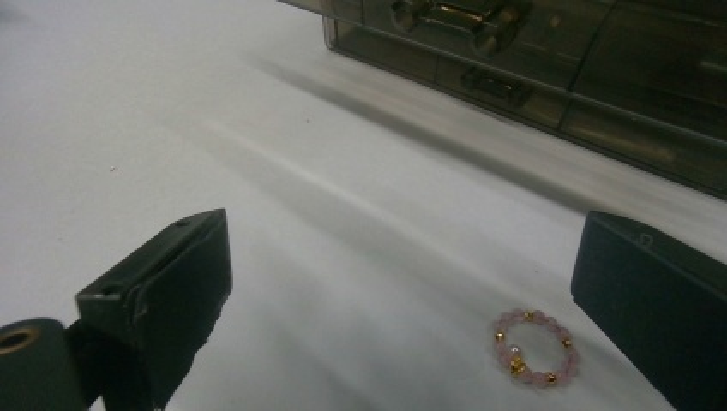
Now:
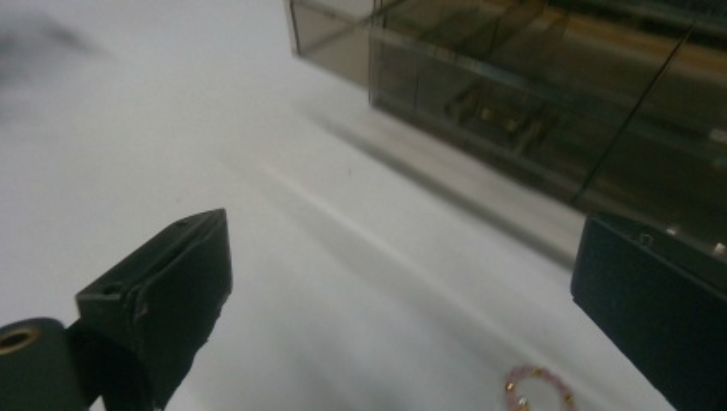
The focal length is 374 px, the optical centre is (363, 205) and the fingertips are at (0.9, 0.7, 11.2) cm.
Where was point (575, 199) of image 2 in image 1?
[558, 127]
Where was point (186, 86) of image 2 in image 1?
[118, 46]
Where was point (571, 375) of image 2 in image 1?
[567, 315]
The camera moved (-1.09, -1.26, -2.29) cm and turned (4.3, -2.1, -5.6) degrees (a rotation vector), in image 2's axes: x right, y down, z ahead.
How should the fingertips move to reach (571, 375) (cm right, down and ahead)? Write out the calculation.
Match in image 1: (567, 315)
Lens distortion: small
With the camera's turn undone = (567, 315) rotated by (-4.3, 2.1, 5.6) degrees = (577, 370)
Disparity in x = 577 - 571 = 6 px, too small to triangulate
Estimated depth ~ 15.3 cm
Right of the camera ~ 8.6 cm
Down from the camera ~ 7.1 cm
From the fingertips = (right, down, depth) - fingertips = (8.6, 7.1, 15.3) - (0.9, 0.7, 11.2) = (7.7, 6.4, 4.1) cm
Is that point where the fingertips would close? no
